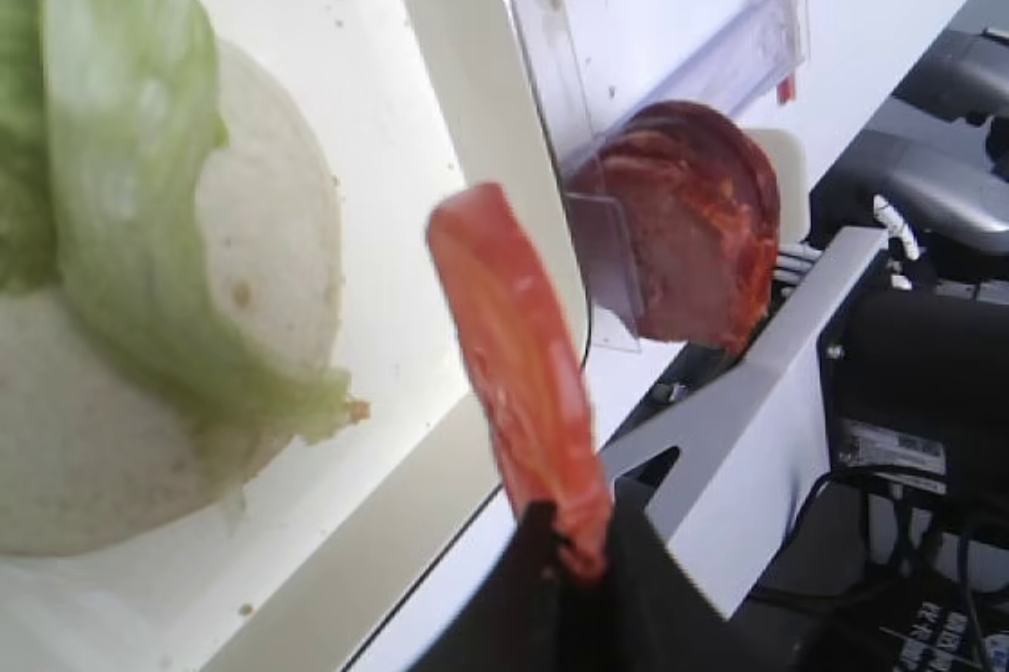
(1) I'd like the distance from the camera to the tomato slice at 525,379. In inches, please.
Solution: It's roughly 4.2 in from the lens.
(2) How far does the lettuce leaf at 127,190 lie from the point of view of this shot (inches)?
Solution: Roughly 5.3 in.
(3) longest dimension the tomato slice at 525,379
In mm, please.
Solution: Estimated 51 mm.
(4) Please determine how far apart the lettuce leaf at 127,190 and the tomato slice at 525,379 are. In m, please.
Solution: Close to 0.074 m.
